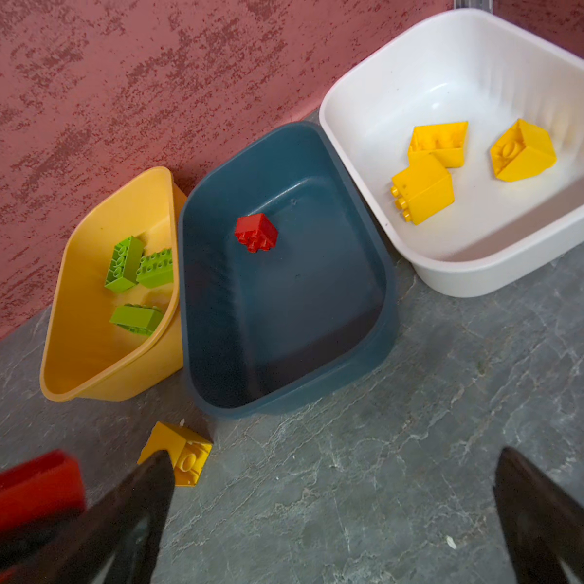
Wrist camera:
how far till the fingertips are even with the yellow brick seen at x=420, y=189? That'd be 0.205 m.
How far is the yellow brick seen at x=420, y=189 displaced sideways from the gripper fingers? Estimate: 0.077 m to the right.
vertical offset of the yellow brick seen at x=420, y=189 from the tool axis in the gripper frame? It's 0.032 m up.
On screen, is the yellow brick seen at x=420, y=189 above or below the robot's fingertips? In the photo, the yellow brick seen at x=420, y=189 is above the robot's fingertips.
